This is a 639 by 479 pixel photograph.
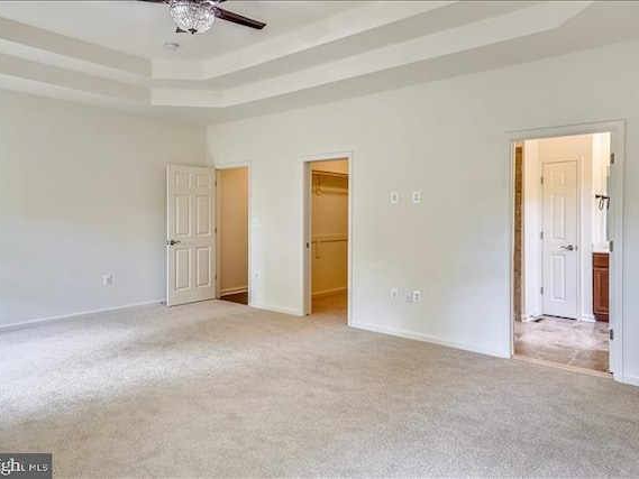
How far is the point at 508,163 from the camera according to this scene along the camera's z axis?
385cm

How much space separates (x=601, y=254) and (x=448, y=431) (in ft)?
12.6

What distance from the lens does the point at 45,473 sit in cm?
219

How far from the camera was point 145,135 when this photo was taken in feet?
20.1

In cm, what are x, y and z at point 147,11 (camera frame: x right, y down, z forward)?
(-146, -194, 373)

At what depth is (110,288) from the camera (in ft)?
19.2

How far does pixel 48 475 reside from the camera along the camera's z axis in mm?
2182

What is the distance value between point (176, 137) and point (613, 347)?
5.92 metres

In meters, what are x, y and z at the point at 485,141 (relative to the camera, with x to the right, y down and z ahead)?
(1.55, -0.91, 3.97)

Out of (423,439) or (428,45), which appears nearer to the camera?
(423,439)

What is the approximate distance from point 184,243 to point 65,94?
240 centimetres

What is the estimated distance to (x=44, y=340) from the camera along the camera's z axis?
15.0ft

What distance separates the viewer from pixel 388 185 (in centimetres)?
470

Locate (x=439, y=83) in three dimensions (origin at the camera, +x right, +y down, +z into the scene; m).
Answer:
(1.19, -1.55, 4.25)

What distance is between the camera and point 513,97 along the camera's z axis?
12.5 ft

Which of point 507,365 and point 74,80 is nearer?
point 507,365

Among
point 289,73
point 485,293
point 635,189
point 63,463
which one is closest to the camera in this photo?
point 63,463

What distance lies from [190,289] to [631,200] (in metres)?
5.52

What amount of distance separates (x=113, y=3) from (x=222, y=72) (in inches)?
55.0

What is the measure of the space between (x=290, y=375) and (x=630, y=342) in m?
2.68

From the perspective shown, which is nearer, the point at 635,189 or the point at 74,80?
the point at 635,189

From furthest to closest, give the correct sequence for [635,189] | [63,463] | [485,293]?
[485,293] → [635,189] → [63,463]

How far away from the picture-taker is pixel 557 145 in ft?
18.0
